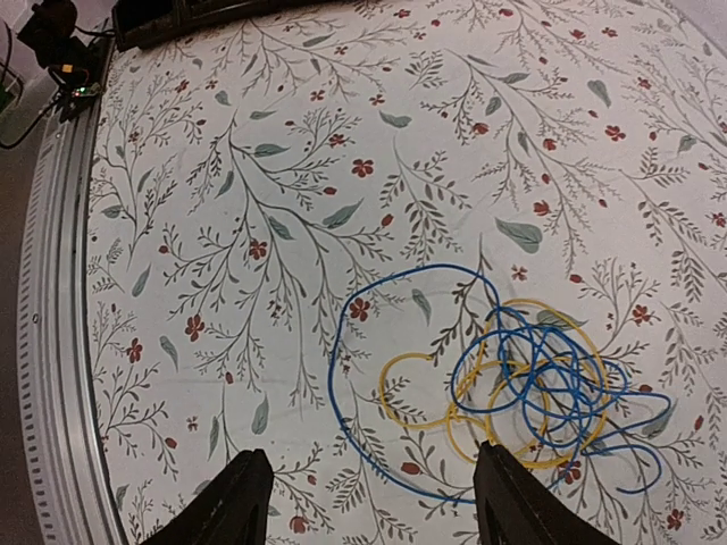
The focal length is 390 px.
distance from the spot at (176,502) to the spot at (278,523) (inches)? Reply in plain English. About 3.2 inches apart.
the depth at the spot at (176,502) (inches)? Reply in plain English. Roughly 8.6 inches from the viewpoint.
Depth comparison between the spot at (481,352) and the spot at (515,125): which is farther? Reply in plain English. The spot at (515,125) is farther.
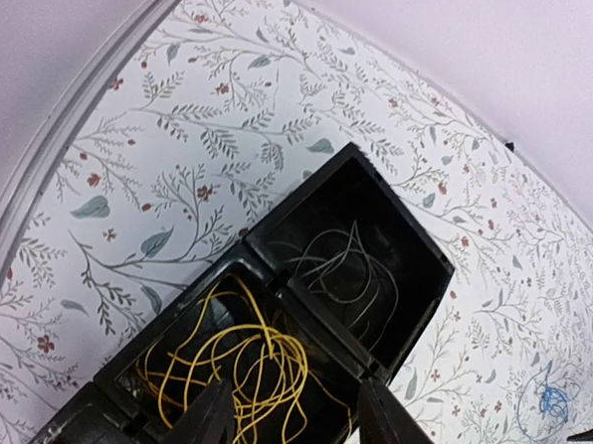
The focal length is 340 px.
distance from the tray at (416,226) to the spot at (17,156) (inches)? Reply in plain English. About 14.5 inches apart.
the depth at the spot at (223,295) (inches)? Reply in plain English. Roughly 10.0 inches from the viewpoint.
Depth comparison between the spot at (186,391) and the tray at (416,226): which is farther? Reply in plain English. The tray at (416,226) is farther.
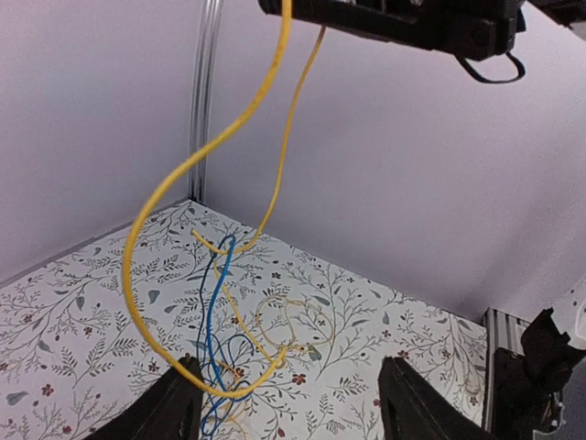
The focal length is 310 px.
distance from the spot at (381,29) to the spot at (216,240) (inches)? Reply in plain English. About 21.2 inches apart.
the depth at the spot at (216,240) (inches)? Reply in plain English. Roughly 23.4 inches from the viewpoint.
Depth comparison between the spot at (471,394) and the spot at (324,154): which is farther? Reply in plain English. The spot at (324,154) is farther.
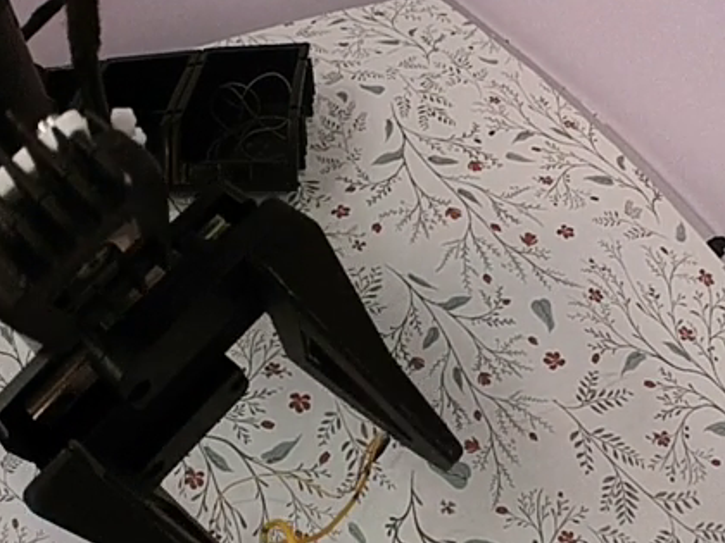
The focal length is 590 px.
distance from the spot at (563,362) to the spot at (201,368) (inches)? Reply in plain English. About 13.4 inches apart.
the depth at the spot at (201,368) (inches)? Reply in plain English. Roughly 7.1 inches from the viewpoint.
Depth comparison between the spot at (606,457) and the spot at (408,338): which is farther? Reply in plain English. The spot at (408,338) is farther.
